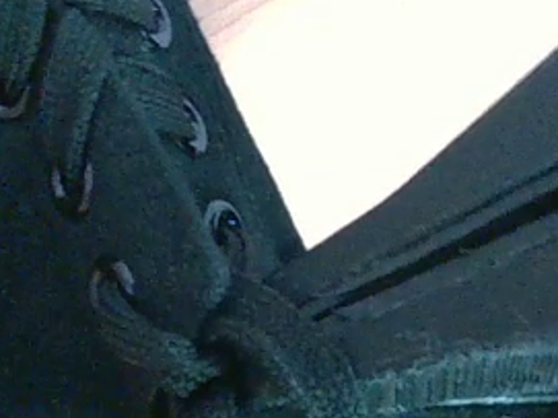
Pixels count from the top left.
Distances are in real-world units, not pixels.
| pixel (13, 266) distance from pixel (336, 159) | 5.8in. |
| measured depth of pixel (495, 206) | 3.6in. |
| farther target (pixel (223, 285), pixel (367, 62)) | Pixel (367, 62). |
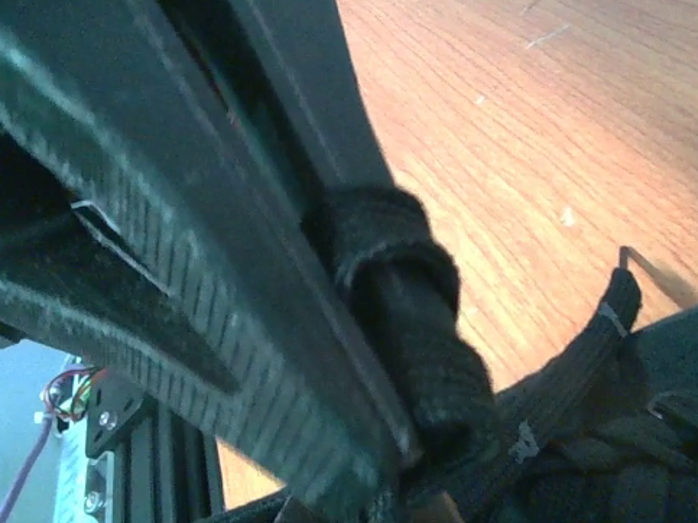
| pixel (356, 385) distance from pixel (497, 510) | 3.4in. |
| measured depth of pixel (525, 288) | 8.3in. |
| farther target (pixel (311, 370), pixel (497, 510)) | Pixel (497, 510). |
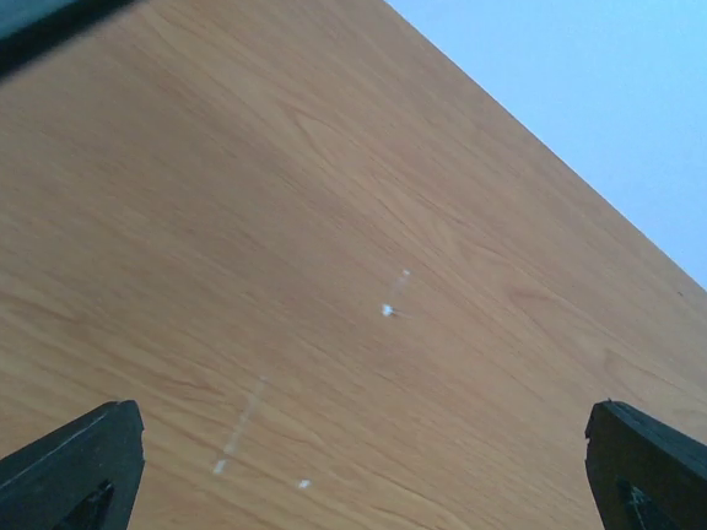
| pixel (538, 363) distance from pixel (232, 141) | 9.9in. |
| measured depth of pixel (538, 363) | 13.2in. |
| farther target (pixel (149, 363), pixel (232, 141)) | Pixel (232, 141). |
